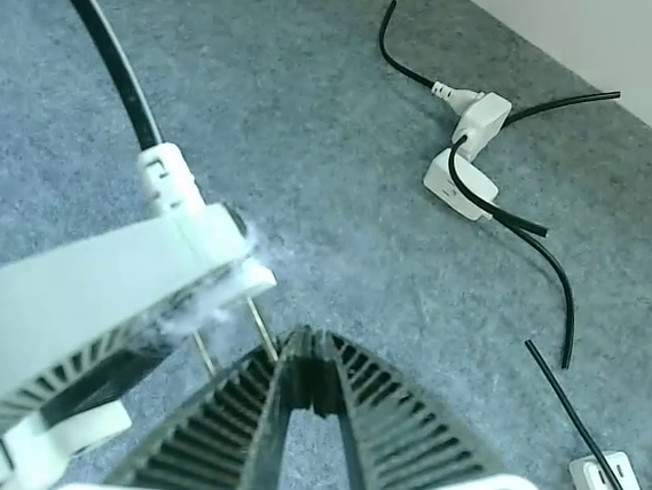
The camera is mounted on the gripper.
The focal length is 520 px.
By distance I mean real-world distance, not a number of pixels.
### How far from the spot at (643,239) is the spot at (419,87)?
20.7 cm.

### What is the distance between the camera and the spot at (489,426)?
32.0 cm.

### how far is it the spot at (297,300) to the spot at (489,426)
14.5 cm.

